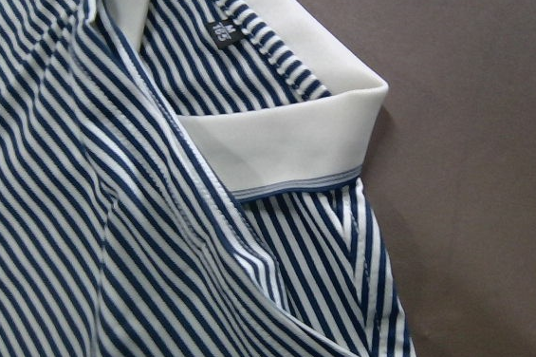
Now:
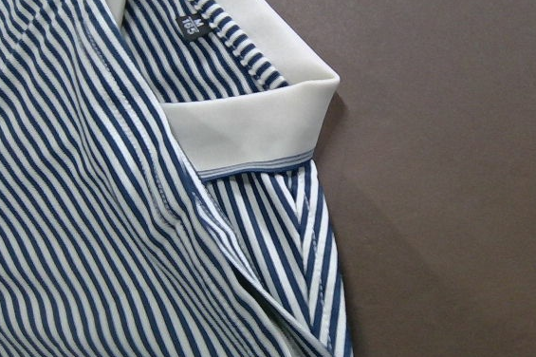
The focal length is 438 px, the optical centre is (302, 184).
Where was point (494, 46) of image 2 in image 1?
out of view
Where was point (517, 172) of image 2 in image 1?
out of view
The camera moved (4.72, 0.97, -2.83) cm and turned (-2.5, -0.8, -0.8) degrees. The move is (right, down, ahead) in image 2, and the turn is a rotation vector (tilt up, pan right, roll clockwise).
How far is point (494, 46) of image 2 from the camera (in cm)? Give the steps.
Same point in image 1: out of view, so can't triangulate
Estimated depth: about 20.7 cm
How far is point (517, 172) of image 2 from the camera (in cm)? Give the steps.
Same point in image 1: out of view, so can't triangulate
Estimated depth: about 19.6 cm
